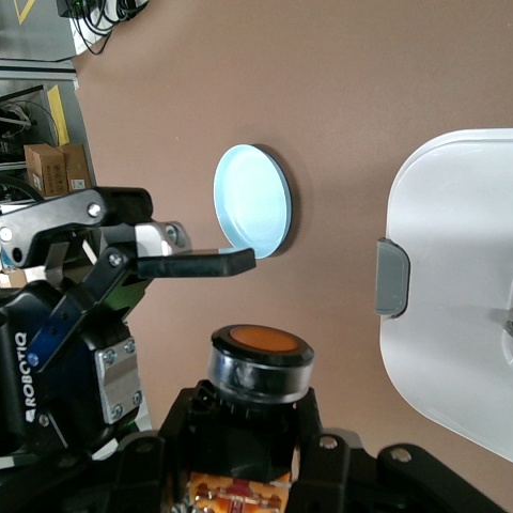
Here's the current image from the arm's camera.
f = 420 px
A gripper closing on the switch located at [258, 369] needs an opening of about 3cm.
